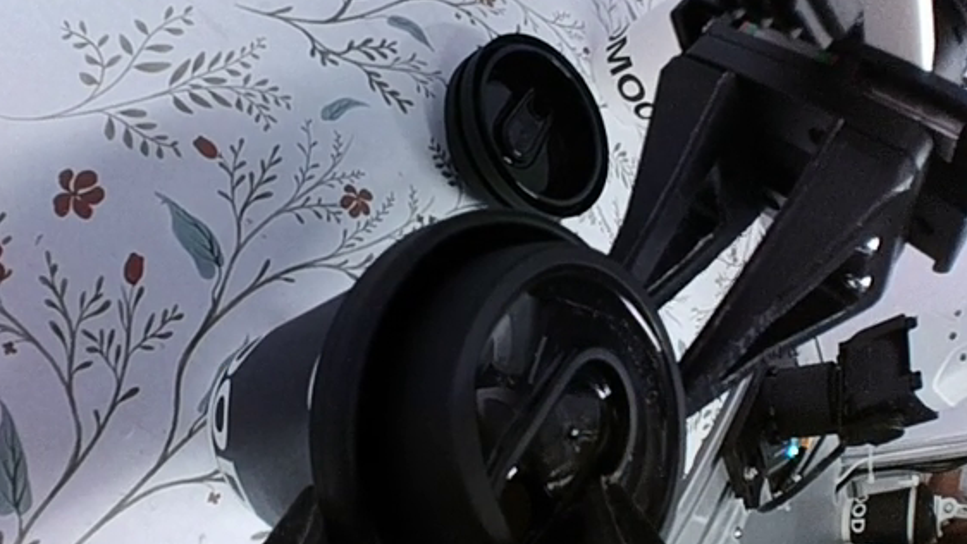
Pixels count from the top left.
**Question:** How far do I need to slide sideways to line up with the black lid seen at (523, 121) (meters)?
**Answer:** 0.03 meters right

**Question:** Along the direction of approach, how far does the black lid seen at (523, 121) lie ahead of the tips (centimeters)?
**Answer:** approximately 21 centimeters

